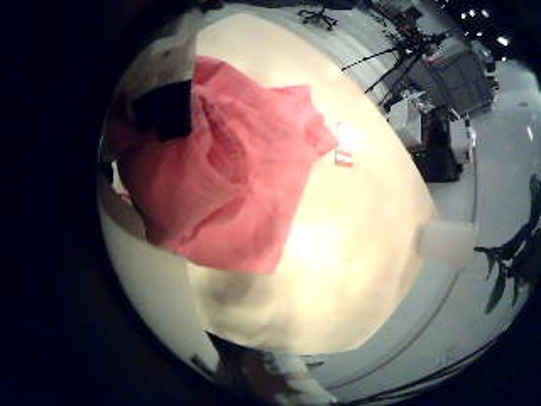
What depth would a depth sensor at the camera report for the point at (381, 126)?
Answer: about 12.3 inches
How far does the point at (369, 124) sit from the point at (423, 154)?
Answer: about 36.9 inches
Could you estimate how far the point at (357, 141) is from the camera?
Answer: about 10.8 inches
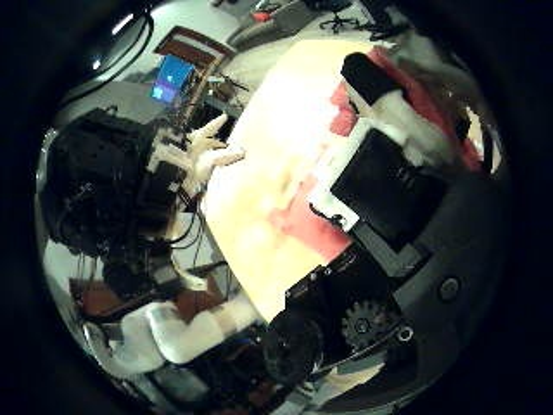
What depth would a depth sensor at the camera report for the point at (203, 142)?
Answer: about 4.2 inches
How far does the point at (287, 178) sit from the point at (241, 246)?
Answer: about 8.6 inches
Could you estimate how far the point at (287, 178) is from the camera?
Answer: about 10.2 inches
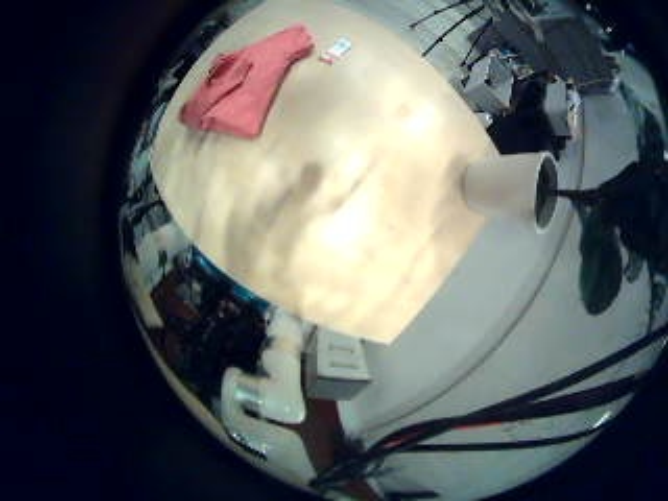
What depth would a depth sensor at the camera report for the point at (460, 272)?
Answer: about 36.3 inches
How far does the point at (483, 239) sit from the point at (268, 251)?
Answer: about 41.2 inches
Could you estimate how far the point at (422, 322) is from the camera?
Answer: about 35.7 inches
